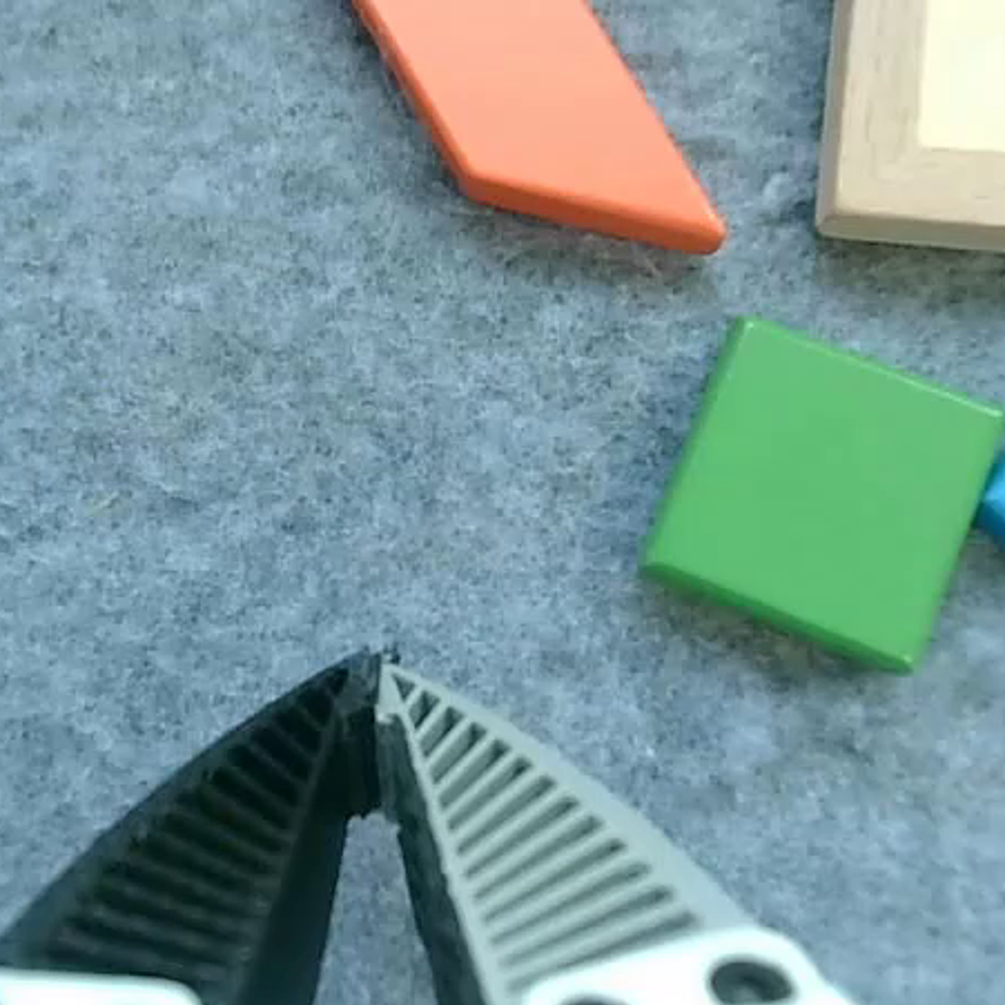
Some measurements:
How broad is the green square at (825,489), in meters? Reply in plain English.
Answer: The physical width of the green square at (825,489) comes out to 0.035 m.
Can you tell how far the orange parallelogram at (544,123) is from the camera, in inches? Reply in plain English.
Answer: The orange parallelogram at (544,123) lies at roughly 5.2 in from the camera.
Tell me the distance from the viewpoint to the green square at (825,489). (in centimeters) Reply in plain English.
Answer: The z-distance from the camera to the green square at (825,489) is 12.4 cm.
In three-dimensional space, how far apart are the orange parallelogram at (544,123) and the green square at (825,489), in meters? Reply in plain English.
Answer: The green square at (825,489) lies at a distance from the orange parallelogram at (544,123) of about 0.059 m.
